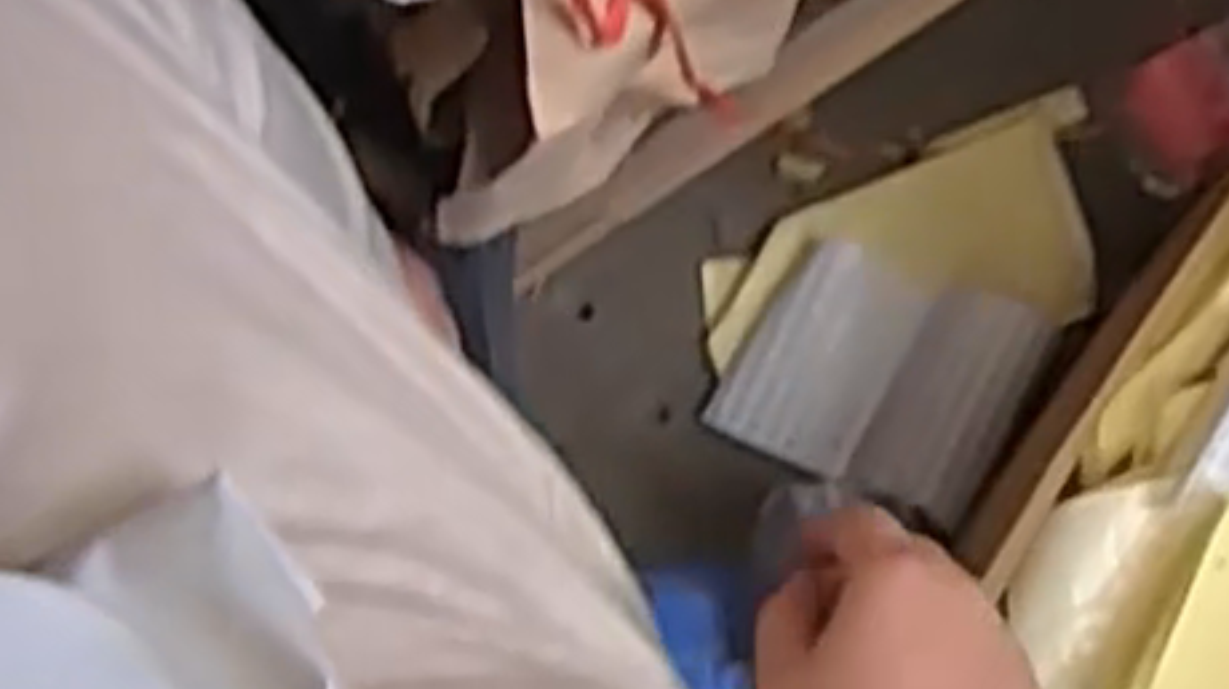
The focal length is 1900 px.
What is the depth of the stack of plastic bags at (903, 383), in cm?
113.6
